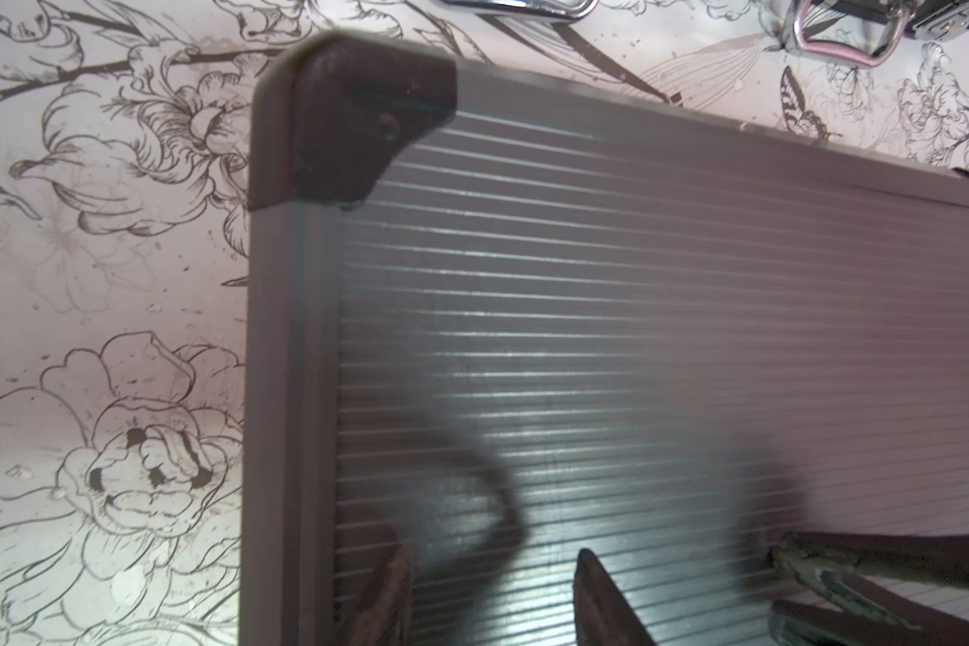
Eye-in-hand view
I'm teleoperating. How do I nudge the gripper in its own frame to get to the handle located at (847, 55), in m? 0.259 m to the right, 0.126 m up, 0.290 m forward
